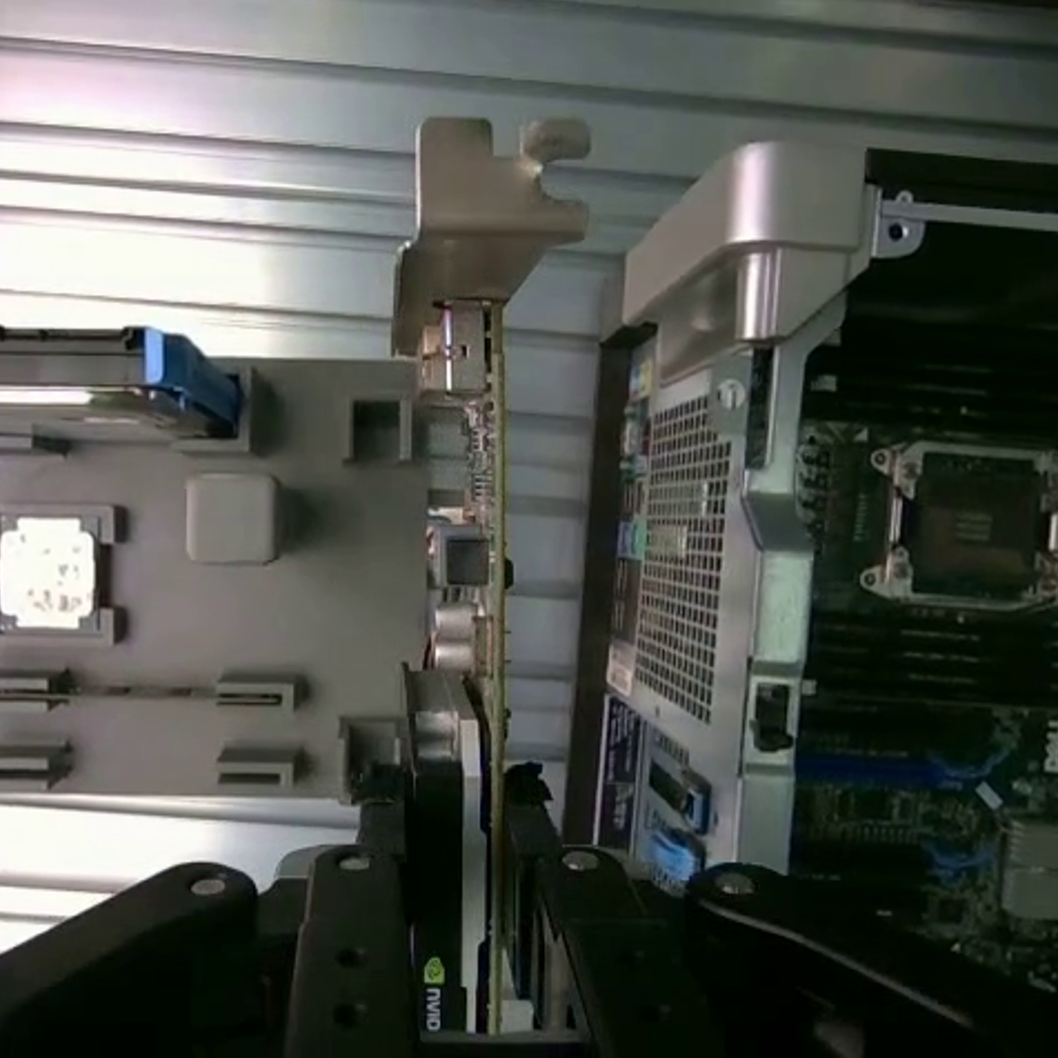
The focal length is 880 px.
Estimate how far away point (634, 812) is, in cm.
40.3
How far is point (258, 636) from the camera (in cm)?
41.7
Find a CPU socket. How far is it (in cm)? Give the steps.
Position in the image: (974, 512)
Opposite edges: (962, 606), (974, 448)
Apparent span = √((974 − 962)² + (606 − 448)²) = 158 px
Physical span ≈ 7.3 cm
Depth = focal length × physical span / apparent span = 880 × 7.3 / 158 = 40.7 cm
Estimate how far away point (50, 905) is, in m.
0.43
